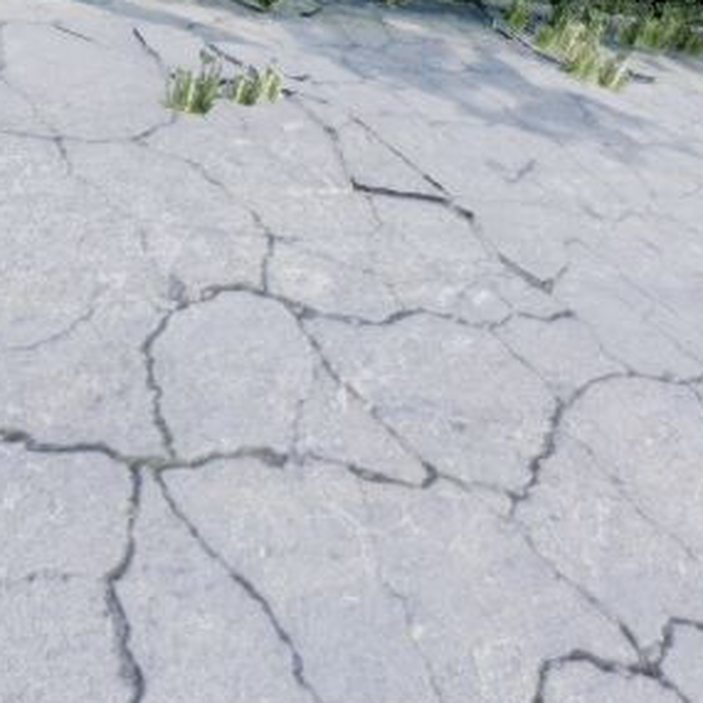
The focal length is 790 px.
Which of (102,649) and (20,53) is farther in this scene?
(20,53)

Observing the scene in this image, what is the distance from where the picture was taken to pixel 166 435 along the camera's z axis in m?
2.53

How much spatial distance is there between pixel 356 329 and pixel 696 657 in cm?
153

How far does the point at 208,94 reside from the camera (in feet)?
13.7

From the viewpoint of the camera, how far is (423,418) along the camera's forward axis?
9.91 feet

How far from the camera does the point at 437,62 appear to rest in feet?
20.6

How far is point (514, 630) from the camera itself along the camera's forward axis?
2.49 metres

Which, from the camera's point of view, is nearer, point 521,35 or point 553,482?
point 553,482

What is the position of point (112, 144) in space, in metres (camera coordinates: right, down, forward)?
(-1.19, -1.03, 3.69)

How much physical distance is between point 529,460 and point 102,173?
2181 mm

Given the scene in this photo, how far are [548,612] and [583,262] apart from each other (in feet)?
7.55

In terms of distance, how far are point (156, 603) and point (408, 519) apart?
2.82 ft

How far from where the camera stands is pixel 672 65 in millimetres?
8750

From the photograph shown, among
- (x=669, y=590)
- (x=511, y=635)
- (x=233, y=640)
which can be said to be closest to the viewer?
(x=233, y=640)

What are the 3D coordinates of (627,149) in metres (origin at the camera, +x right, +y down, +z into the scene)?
(2.07, -1.58, 6.08)

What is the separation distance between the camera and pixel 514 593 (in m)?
2.59

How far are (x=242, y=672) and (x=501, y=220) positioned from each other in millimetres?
2945

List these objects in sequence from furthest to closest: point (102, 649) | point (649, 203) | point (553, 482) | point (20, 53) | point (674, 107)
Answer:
point (674, 107) → point (649, 203) → point (20, 53) → point (553, 482) → point (102, 649)

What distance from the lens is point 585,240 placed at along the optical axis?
15.2 feet

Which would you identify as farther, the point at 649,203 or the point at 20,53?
the point at 649,203

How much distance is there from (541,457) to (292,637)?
1277mm

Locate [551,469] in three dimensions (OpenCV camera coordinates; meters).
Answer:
(0.70, 0.39, 3.06)

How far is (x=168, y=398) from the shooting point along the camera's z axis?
2.64 meters
